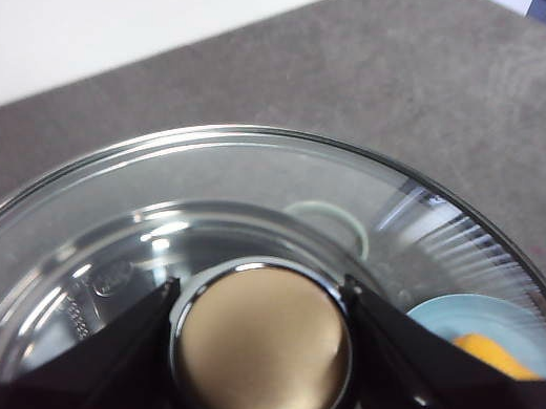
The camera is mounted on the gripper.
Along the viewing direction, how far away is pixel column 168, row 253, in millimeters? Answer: 199mm
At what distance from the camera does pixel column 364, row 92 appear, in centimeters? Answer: 65.9cm
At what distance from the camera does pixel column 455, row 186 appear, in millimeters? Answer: 548mm
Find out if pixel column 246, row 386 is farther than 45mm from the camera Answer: yes
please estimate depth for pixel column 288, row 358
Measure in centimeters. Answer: 9.7cm
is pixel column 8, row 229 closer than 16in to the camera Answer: yes
